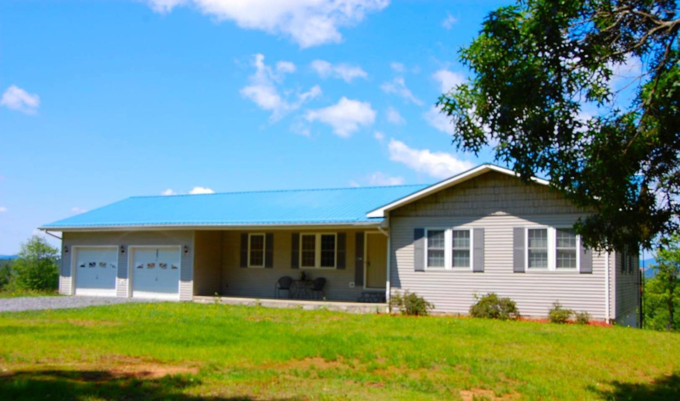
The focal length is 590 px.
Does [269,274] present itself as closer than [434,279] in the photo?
No

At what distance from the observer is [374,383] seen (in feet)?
25.6

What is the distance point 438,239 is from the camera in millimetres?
16438

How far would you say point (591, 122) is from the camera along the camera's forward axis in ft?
22.7

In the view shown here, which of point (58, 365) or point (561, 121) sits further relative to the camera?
point (58, 365)

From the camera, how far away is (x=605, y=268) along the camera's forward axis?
575 inches

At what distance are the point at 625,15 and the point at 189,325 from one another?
10.1 meters

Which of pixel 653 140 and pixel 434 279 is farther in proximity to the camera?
pixel 434 279

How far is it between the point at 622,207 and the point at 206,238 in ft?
52.1

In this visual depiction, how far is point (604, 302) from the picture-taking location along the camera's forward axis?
14.6m

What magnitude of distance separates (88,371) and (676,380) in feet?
27.4

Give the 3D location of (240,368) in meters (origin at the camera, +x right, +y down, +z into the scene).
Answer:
(-1.41, 2.39, 8.38)

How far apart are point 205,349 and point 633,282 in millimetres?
14053

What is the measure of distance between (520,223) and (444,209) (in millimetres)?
2075

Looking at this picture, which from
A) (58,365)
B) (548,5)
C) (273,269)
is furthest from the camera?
(273,269)

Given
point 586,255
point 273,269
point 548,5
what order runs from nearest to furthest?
point 548,5 → point 586,255 → point 273,269

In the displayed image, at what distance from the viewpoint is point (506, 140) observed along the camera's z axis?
697 cm

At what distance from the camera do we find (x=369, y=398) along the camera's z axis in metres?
6.98

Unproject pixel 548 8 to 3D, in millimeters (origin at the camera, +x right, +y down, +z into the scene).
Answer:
(2264, -2090, 6422)

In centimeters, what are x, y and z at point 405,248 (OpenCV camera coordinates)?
(185, 136, 1678)

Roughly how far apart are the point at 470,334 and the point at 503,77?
6.85 meters

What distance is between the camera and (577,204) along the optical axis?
24.1 ft

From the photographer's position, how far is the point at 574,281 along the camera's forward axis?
14.9 meters
